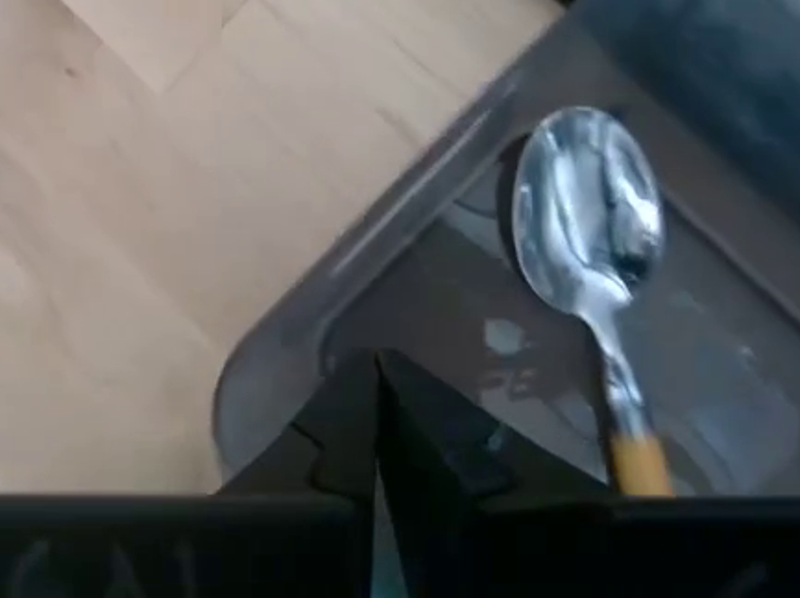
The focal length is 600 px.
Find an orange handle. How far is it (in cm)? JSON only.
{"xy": [640, 466], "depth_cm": 17.4}
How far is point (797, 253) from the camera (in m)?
0.178
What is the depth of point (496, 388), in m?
0.193
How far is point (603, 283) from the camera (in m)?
0.172
